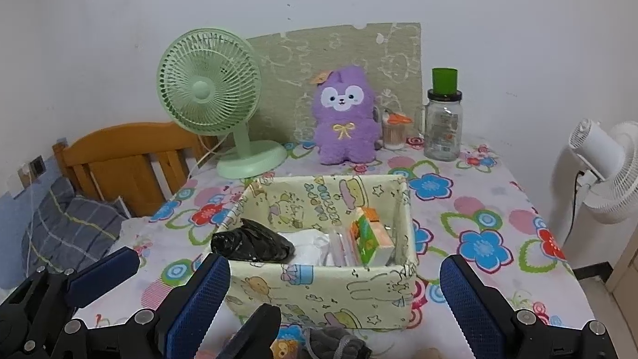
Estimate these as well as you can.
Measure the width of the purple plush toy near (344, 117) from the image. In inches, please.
approx. 5.2 inches
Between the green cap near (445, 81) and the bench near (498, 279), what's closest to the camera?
the bench
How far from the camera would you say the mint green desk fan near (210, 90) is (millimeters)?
approx. 458 millimeters
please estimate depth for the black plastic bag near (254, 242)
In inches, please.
approx. 10.0 inches
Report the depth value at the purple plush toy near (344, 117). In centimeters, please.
approx. 57.1 centimeters
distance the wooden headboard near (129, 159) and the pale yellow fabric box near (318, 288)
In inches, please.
approx. 36.1 inches
